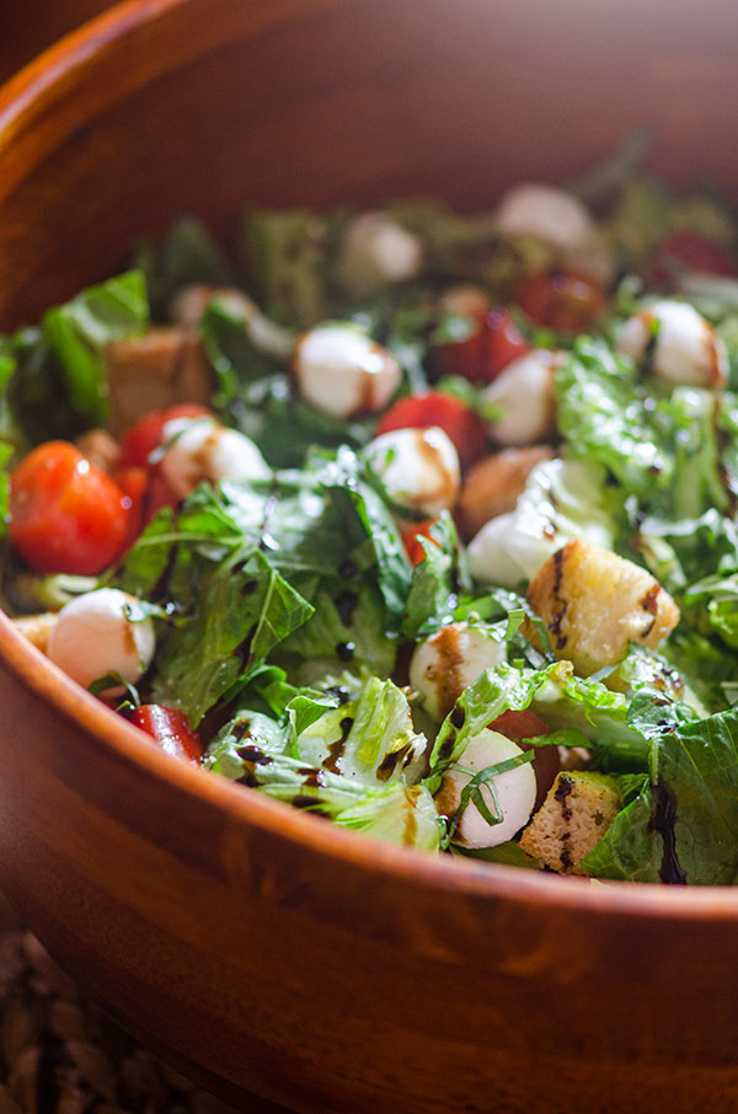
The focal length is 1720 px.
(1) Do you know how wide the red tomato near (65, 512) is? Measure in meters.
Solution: ~0.024 m.
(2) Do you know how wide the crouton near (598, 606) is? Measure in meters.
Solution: ~0.022 m.
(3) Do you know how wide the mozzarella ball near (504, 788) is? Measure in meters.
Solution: ~0.019 m.
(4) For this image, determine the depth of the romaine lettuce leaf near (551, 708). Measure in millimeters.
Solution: ~299 mm.
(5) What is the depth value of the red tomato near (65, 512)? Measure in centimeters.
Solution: ~34.0 cm.
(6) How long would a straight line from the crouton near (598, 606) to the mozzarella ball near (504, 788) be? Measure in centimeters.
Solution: ~4.0 cm.
